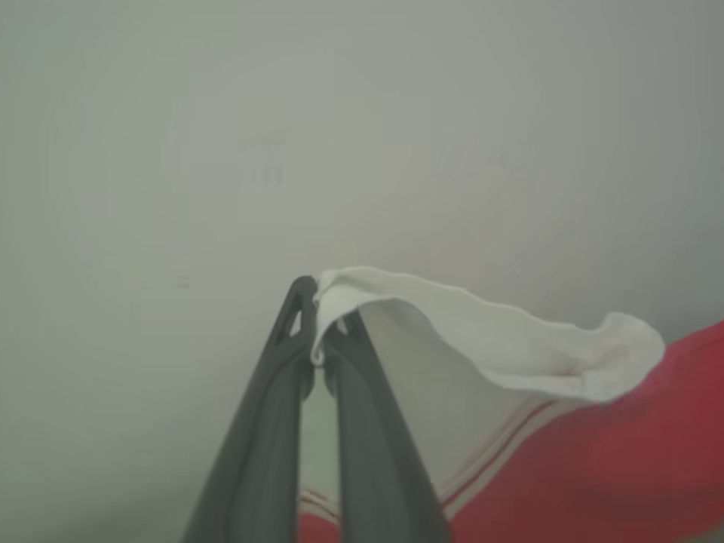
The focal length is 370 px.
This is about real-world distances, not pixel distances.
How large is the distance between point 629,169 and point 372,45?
12.83 inches

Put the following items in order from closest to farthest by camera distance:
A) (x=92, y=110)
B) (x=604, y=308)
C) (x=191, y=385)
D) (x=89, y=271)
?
1. (x=92, y=110)
2. (x=89, y=271)
3. (x=191, y=385)
4. (x=604, y=308)

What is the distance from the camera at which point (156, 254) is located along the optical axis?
34.6cm

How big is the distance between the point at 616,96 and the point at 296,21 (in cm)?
34.3

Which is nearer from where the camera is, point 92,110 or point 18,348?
point 92,110

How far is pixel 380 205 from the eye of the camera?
37.9 cm

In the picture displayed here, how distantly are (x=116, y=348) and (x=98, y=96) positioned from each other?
0.25m

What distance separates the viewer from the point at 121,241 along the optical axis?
0.34m

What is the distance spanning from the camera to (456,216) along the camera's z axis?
0.40 meters

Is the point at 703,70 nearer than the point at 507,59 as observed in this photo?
No

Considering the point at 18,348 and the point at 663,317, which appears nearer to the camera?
the point at 18,348

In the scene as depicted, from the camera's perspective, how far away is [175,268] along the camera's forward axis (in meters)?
0.35

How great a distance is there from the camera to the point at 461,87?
359 mm

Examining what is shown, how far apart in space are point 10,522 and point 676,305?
0.92 m

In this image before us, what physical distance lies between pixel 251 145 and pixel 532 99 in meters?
0.29

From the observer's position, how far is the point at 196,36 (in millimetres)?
294

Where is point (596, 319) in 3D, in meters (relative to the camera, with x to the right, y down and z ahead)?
(0.302, 0.062, 0.495)

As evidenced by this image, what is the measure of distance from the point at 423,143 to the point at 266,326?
25.1 cm

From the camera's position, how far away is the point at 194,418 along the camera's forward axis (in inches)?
16.38

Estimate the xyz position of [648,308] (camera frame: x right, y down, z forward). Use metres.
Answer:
(0.383, 0.050, 0.511)

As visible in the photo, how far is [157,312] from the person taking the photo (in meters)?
0.36

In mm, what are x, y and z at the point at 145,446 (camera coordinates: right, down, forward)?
(-254, 207, 415)

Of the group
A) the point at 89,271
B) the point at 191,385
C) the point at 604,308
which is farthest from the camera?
the point at 604,308
